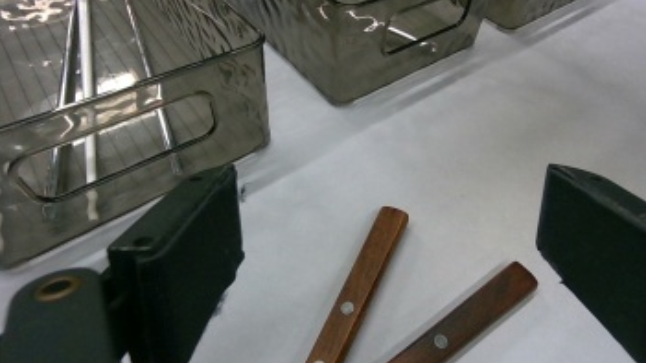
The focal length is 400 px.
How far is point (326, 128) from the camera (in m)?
0.265
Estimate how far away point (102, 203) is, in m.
0.194
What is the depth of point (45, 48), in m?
0.289
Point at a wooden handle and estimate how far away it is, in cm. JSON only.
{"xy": [346, 316], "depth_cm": 17.7}
